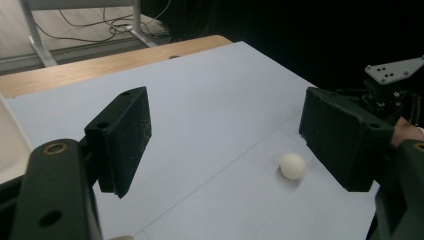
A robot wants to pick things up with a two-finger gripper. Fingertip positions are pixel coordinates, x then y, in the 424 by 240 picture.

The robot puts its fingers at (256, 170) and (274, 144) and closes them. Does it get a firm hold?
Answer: No

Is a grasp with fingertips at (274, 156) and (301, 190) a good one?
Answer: Yes

